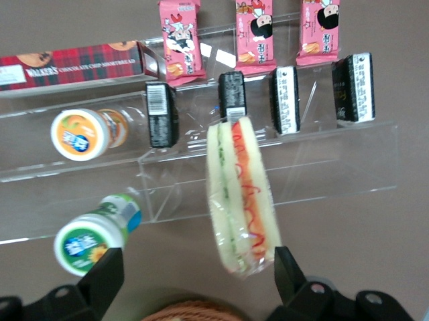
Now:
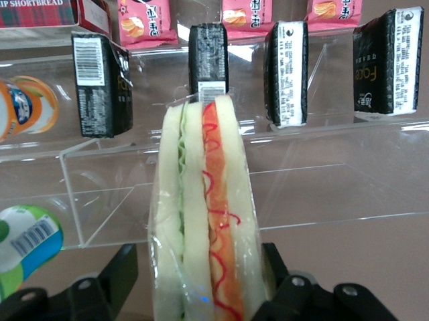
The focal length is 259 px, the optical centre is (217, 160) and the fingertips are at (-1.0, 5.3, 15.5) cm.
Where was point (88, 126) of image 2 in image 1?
[156, 141]
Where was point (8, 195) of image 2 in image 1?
[106, 188]
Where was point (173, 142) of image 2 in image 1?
[215, 148]
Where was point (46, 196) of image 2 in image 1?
[128, 188]
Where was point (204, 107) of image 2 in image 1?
[232, 125]
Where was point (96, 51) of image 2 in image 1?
[161, 93]
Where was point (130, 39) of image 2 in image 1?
[172, 77]
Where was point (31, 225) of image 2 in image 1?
[125, 205]
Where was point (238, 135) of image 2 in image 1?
[256, 141]
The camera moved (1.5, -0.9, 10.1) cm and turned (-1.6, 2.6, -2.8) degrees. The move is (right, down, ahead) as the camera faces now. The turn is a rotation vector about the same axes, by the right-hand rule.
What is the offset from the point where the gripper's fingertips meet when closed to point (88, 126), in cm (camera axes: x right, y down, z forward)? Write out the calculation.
Match in image 1: (156, 141)
Lens distortion: small
With the camera's turn undone = (156, 141) rotated by (1.6, -2.6, 2.8) degrees = (144, 130)
Parallax in x = 144 - 88 = 56 px
Pixels from centre = 144 - 217 = -73 px
Depth = (focal length × move right - pixels from centre × move ahead) / parallax = (259 × 1.5 - (-73) × 10.1) / 56 = (388.5 - (-737.3)) / 56 = 1125.8 / 56 = 20.1 cm
Right of the camera ≈ -10.2 cm
Down from the camera ≈ -2.7 cm
From the fingertips = (right, down, depth) - fingertips = (-10.2, -2.7, 20.1) - (-1.0, 5.3, 15.5) = (-9.2, -8.0, 4.6) cm
Is that point where the fingertips would close? no
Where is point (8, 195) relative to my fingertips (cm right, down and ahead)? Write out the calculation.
Match in image 1: (106, 188)
Lens distortion: small
With the camera's turn undone = (106, 188) rotated by (1.6, -2.6, 2.8) degrees = (91, 175)
Parallax in x = 91 - 8 = 83 px
Pixels from centre = 91 - 217 = -126 px
Depth = (focal length × move right - pixels from centre × move ahead) / parallax = (259 × 1.5 - (-126) × 10.1) / 83 = (388.5 - (-1272.6)) / 83 = 1661.1 / 83 = 20.0 cm
Right of the camera ≈ -16.3 cm
Down from the camera ≈ 2.7 cm
From the fingertips = (right, down, depth) - fingertips = (-16.3, 2.7, 20.0) - (-1.0, 5.3, 15.5) = (-15.3, -2.6, 4.5) cm
Is that point where the fingertips would close? no
